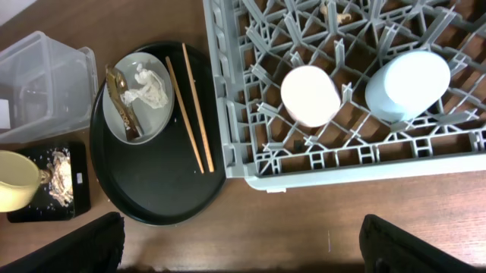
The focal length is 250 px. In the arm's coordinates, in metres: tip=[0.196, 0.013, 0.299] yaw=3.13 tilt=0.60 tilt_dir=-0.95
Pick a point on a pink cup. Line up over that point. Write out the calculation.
Pink cup: pixel (310, 95)
Going straight down, the gripper lands at: (316, 168)
Gap right in the picture ≈ 0.004 m
Gap up in the picture ≈ 0.090 m
Picture right, in the arm's axes = (cos(yaw), sin(yaw)) = (cos(3.13), sin(3.13)) = (-1.000, 0.012)
Picture up, in the arm's axes = (-sin(yaw), cos(yaw)) = (-0.012, -1.000)
Move = gap right * picture right + gap up * picture up = 0.004 * (-1.000, 0.012) + 0.090 * (-0.012, -1.000) = (-0.005, -0.090) m
Target = tip + move = (0.196, 0.013) + (-0.005, -0.090) = (0.191, -0.077) m
Length of the move = sqrt((-0.005)^2 + (-0.090)^2) = 0.090 m
Lined up before the move (within 0.02 m)? 0.090 >= 0.02, so no
